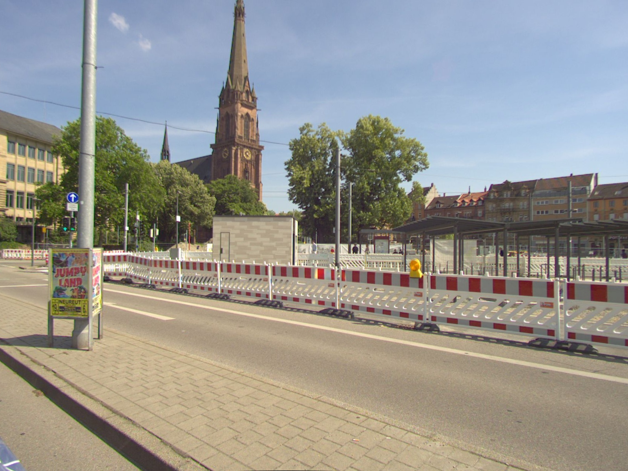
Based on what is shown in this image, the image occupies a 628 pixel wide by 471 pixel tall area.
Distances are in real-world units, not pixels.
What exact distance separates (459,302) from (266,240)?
855cm

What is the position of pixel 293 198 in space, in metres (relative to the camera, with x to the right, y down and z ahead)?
(-3.08, -5.33, 58.56)

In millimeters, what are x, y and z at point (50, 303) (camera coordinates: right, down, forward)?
(-6666, 1674, 9533)

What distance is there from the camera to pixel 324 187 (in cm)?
6375

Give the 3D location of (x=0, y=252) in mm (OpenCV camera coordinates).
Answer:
(-34915, 1875, 41574)

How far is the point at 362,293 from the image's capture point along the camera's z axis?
15.0 meters

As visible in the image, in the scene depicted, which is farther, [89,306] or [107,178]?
[107,178]

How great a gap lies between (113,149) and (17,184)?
1886 cm

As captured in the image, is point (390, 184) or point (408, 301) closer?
point (408, 301)

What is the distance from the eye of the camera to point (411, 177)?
188ft

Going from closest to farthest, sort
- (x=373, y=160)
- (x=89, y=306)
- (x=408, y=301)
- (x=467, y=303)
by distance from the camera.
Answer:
(x=89, y=306) < (x=408, y=301) < (x=467, y=303) < (x=373, y=160)

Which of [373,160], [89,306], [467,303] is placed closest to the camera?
[89,306]

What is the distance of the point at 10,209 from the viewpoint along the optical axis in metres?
61.9

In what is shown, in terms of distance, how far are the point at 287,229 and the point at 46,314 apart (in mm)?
11335

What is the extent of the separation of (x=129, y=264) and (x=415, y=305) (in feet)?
37.3

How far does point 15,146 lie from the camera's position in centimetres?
6262

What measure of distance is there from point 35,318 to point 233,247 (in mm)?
11057

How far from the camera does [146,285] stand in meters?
14.4

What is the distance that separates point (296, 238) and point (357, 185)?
115ft

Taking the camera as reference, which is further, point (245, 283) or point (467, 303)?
point (245, 283)

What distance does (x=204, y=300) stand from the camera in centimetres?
1145

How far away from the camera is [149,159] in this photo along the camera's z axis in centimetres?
6151

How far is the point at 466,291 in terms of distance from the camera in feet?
24.2
